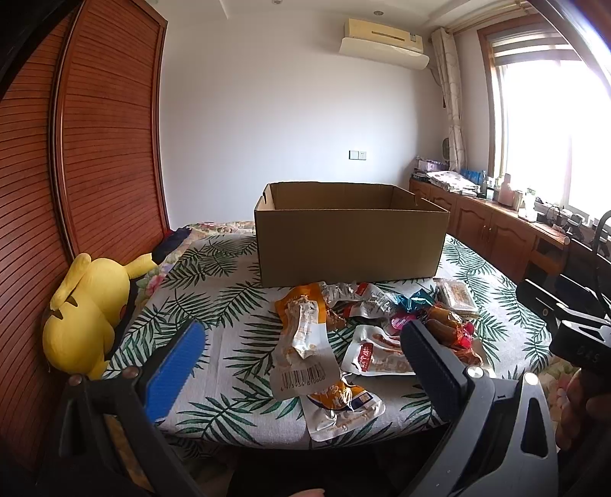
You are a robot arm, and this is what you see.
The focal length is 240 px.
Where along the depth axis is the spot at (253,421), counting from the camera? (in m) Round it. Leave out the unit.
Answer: 0.16
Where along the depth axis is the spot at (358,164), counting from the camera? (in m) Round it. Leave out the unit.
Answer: 2.06
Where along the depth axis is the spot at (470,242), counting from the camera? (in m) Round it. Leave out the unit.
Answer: 1.37
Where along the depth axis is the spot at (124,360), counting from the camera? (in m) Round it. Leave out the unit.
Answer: 0.20
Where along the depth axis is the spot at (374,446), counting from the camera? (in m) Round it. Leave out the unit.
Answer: 0.15
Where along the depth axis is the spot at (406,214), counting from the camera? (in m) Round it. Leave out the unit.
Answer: 0.31
